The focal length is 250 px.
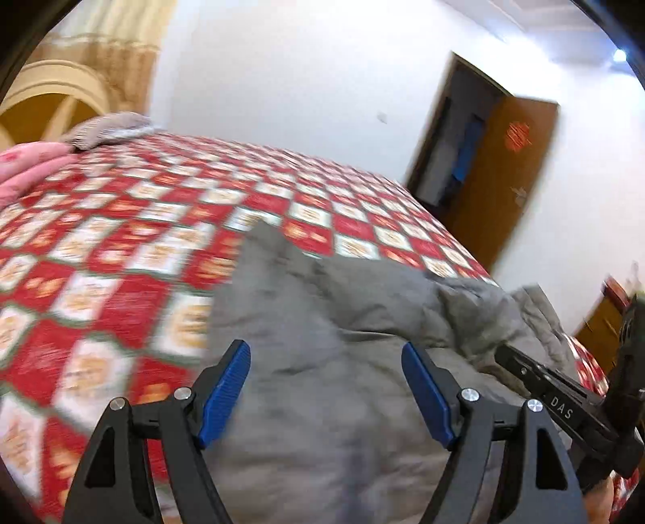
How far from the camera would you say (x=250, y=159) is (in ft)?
2.785

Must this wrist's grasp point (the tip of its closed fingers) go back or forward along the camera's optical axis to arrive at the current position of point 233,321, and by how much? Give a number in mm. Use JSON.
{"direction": "forward", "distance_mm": 75}

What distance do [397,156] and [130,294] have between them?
2.422 meters

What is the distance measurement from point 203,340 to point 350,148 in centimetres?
223.7

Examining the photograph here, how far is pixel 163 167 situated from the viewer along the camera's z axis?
58.8 centimetres

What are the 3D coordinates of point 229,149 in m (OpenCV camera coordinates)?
(-0.427, -0.583, 0.968)

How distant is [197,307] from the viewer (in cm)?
22.1

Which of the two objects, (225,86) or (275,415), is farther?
(225,86)

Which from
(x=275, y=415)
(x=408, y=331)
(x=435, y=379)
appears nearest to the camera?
(x=435, y=379)

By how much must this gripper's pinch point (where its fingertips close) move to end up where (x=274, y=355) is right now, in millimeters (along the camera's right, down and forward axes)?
(-38, 28, 59)

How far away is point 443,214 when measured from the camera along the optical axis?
8.523 ft

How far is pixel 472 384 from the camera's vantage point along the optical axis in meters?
0.193

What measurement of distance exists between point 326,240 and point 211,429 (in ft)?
1.268

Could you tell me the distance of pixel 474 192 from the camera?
2.083m

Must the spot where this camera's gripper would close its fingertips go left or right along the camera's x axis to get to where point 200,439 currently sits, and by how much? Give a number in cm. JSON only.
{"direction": "left", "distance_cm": 3.6}

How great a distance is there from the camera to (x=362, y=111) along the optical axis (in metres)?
1.821

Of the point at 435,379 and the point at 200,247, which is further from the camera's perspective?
the point at 200,247

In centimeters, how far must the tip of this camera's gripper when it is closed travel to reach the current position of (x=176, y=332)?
14.3

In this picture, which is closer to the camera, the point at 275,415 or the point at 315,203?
the point at 275,415

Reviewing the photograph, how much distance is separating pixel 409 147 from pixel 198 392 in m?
2.526

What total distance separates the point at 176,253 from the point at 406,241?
1.512ft

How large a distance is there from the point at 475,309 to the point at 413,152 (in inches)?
92.28

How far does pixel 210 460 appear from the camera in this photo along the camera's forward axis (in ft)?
0.353

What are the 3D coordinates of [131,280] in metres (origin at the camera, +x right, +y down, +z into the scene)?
(-0.211, 0.004, 0.213)

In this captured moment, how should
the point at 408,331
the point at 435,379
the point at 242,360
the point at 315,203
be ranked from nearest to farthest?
the point at 435,379, the point at 242,360, the point at 408,331, the point at 315,203

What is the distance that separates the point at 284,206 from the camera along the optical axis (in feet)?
1.679

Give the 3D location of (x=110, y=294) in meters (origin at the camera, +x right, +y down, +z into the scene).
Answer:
(-0.223, 0.018, 0.188)
